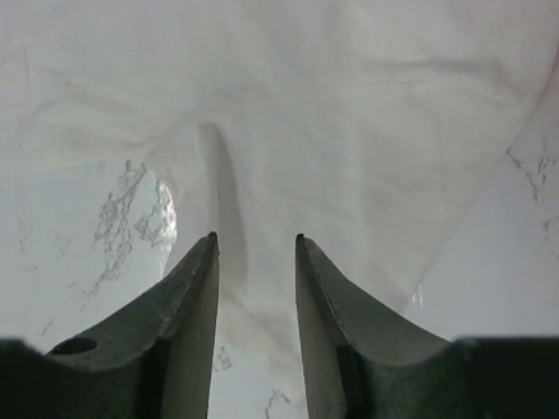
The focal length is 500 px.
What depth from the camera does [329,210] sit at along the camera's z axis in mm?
268

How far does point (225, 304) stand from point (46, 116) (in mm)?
150

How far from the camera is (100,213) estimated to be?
0.937 feet

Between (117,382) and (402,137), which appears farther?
(402,137)

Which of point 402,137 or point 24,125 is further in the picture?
point 24,125

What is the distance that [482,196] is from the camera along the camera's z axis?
25.8 centimetres

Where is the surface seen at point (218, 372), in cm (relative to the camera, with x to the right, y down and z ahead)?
(-3.5, 9.2, 28.7)

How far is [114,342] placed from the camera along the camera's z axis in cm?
7.5

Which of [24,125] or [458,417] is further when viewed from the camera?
[24,125]

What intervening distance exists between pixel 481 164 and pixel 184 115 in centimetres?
15.9

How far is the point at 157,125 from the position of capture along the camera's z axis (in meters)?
0.275

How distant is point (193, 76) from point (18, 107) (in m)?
0.108

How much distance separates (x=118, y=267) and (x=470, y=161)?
0.201 meters

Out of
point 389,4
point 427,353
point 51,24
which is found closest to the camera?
point 427,353

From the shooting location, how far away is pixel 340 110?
26.2cm

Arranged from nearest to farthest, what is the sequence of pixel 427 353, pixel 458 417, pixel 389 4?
1. pixel 458 417
2. pixel 427 353
3. pixel 389 4

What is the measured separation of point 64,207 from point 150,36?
11.1cm

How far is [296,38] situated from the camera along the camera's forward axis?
0.853ft

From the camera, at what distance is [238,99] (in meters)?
0.267

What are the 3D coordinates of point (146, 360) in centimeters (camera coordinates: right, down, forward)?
(-1.7, 1.9, 6.5)

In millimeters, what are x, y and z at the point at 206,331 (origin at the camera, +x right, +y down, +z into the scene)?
(-17, 28, 115)

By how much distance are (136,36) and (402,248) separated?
0.186 m

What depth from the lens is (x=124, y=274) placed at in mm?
288
